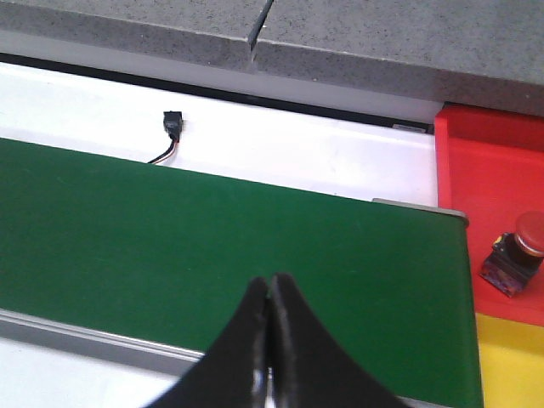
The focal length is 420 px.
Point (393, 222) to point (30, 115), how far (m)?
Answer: About 0.442 m
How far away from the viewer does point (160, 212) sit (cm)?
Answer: About 34.1 cm
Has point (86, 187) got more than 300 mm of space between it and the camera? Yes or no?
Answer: Yes
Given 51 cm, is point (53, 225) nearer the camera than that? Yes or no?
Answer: Yes
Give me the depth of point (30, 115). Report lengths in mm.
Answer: About 512 mm
